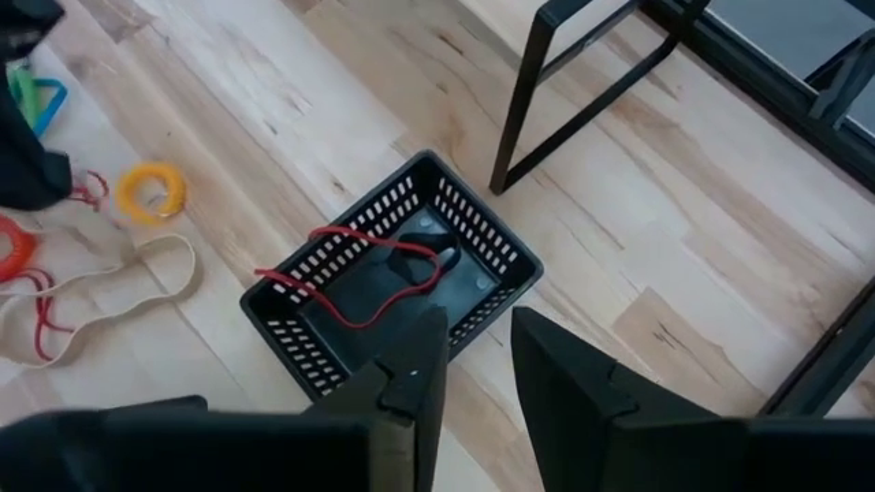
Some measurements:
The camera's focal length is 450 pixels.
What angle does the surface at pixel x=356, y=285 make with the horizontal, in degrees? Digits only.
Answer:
1
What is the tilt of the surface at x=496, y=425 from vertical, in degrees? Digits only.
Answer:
90
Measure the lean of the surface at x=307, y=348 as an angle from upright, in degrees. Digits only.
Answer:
13
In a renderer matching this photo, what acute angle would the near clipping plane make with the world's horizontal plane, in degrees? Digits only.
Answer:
15
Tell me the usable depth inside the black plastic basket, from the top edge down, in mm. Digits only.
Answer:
52
